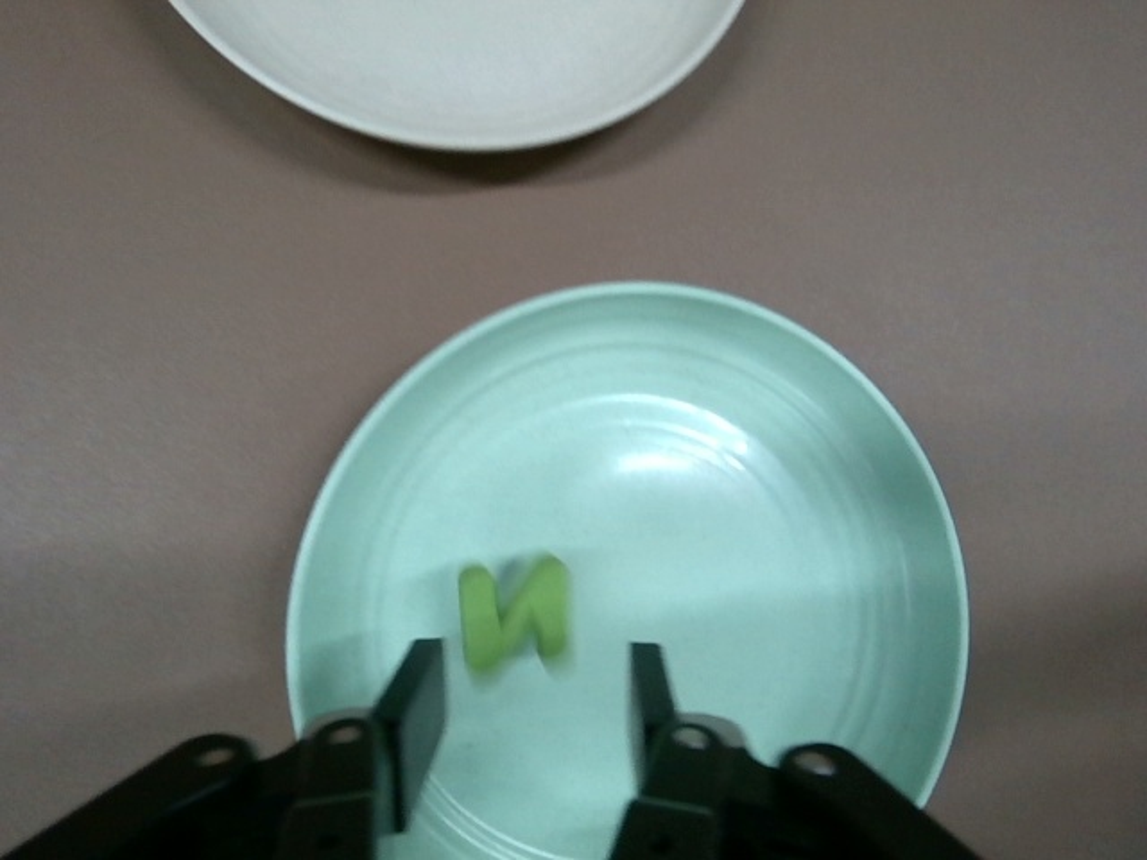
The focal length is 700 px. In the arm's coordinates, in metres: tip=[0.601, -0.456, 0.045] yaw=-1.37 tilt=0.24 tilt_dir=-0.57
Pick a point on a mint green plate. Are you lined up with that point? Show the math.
Mint green plate: pixel (742, 509)
Spot straight below the gripper: (519, 657)
Offset right in the picture: about 0.072 m
Offset up in the picture: about 0.043 m
Picture right, in the arm's axes = (cos(yaw), sin(yaw)) = (cos(-1.37), sin(-1.37)) = (0.199, -0.980)
Picture up, in the arm's axes = (-sin(yaw), cos(yaw)) = (0.980, 0.199)
Move = offset right * picture right + offset up * picture up = 0.072 * (0.199, -0.980) + 0.043 * (0.980, 0.199) = (0.056, -0.062) m
New position = tip + move = (0.601, -0.456) + (0.056, -0.062) = (0.657, -0.518) m
Length of the move = sqrt(0.056^2 + (-0.062)^2) = 0.084 m
Lined up (within 0.02 m)? 0.084 >= 0.02, so no
